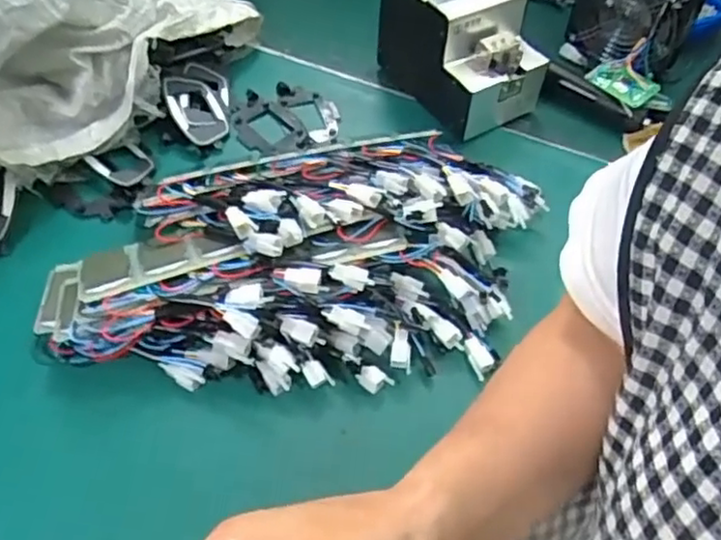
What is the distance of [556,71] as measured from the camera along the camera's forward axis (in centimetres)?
82.5

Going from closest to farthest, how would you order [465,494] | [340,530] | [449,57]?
[340,530], [465,494], [449,57]

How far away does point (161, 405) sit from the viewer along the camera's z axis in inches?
23.31

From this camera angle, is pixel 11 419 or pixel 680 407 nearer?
pixel 680 407

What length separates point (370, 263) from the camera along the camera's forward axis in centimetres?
61.5

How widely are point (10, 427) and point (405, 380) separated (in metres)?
0.332

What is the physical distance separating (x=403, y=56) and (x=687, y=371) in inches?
25.28

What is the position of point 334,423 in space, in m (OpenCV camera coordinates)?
(-0.021, 0.130, 0.588)

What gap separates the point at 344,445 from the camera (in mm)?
585

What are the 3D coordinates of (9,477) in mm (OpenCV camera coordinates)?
(-279, 163, 566)

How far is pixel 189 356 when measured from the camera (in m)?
0.605

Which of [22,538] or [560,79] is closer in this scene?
[22,538]

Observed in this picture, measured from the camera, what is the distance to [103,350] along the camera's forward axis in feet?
1.961

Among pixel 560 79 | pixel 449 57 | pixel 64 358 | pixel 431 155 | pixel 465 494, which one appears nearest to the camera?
pixel 465 494

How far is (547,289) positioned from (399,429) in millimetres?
206

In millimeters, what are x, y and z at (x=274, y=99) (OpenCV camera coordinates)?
(-106, -213, 819)

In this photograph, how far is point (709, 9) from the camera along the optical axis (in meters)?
0.911

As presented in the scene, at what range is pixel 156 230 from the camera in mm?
647

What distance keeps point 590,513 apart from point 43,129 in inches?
25.16

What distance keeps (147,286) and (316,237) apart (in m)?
0.153

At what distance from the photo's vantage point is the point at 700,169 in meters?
0.261

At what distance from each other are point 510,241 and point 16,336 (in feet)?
1.576

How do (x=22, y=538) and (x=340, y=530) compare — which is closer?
(x=340, y=530)
